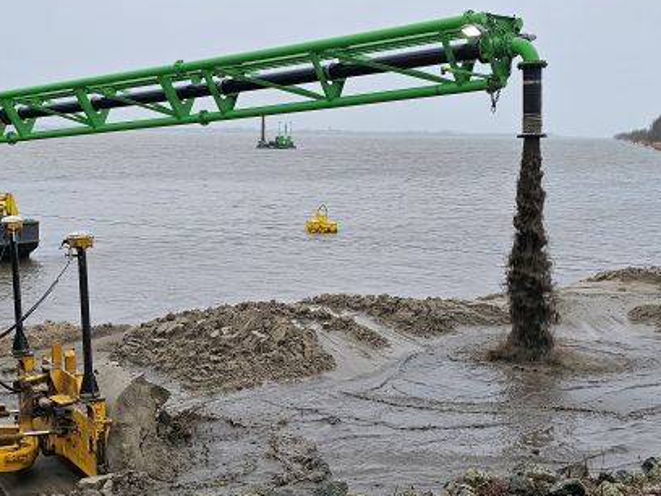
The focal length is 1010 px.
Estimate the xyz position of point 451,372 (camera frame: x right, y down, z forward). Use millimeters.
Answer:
(1598, 1648, 13489)

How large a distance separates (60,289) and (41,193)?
42747 mm

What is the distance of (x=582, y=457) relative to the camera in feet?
33.1

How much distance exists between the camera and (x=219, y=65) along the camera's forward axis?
1428 centimetres

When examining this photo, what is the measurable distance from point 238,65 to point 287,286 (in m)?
10.2

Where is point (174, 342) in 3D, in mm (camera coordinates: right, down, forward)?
(-2177, 1318, 14027)

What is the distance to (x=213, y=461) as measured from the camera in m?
9.93

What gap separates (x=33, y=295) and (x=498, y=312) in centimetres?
1143

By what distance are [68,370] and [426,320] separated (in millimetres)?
7309

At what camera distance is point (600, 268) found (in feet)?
91.8

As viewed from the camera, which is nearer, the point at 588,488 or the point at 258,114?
the point at 588,488

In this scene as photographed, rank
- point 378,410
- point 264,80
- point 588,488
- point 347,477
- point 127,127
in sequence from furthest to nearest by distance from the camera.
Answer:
point 127,127 → point 264,80 → point 378,410 → point 347,477 → point 588,488

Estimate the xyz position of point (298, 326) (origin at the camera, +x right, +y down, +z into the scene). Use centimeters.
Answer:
(-45, 110, 1415)

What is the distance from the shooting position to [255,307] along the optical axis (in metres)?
15.4

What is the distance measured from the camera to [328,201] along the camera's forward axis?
187ft

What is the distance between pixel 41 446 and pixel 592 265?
866 inches

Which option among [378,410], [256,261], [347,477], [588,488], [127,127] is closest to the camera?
[588,488]

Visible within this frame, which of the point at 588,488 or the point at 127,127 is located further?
the point at 127,127

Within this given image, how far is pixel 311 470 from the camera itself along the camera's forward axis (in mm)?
9636

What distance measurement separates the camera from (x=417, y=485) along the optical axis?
30.3 feet

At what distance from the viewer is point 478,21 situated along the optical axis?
11.3 m

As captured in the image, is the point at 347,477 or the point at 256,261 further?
the point at 256,261

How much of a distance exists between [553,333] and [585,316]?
1681mm
